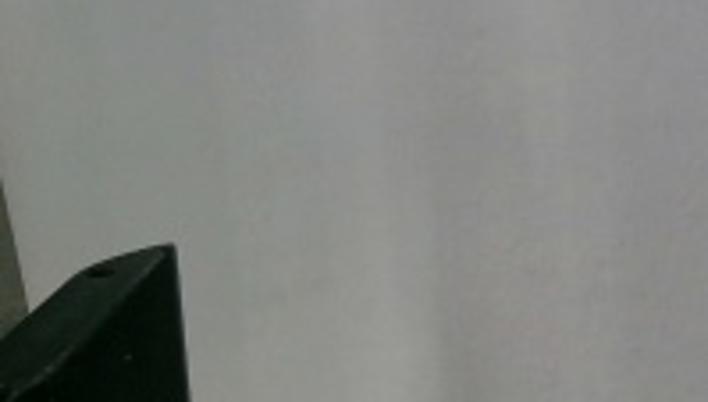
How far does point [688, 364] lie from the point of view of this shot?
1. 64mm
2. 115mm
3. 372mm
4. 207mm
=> 4
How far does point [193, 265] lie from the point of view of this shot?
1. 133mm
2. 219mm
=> 2
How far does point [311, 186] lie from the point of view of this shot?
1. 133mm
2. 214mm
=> 2
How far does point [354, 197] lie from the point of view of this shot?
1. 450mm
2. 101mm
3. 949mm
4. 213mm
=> 4
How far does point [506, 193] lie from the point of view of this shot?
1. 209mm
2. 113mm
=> 1
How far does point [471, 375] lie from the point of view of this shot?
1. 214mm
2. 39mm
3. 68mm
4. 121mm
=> 1
